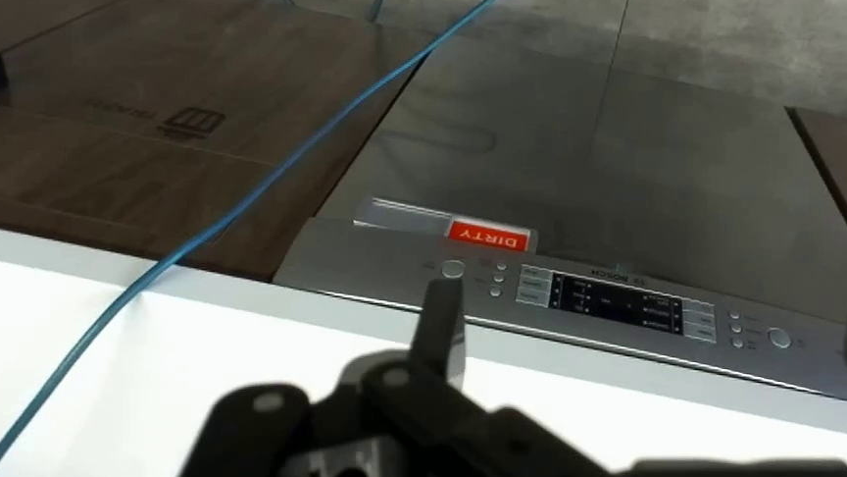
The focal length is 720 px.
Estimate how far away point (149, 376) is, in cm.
60.7
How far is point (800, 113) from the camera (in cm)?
116.6
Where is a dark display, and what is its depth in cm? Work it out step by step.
Location: (635, 307)
Opposite edges: (551, 289), (681, 316)
Span in the image = √((681 - 551)² + (316 - 289)²) = 133 px
True span ≈ 11.8 cm
Distance from the camera = focal length × true span / span in the image = 720 × 11.8 / 133 = 63.9 cm
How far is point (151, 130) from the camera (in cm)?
81.0
